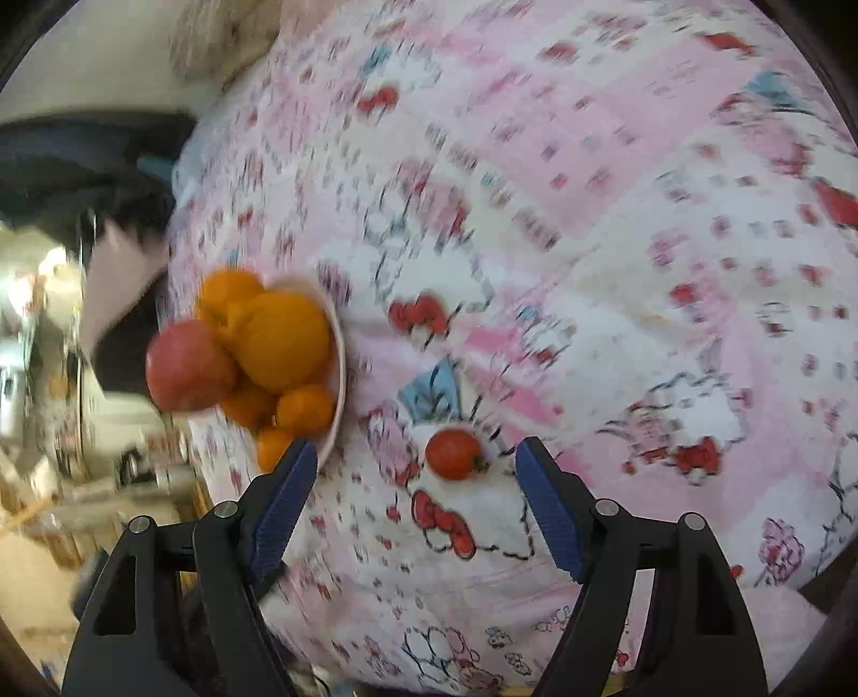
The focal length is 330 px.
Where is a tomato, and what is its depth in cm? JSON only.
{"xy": [454, 451], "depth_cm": 18.0}
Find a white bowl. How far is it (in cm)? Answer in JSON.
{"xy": [305, 286], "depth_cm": 26.9}
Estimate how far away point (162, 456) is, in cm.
175.8
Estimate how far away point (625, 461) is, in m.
0.136
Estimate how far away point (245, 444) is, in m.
0.346
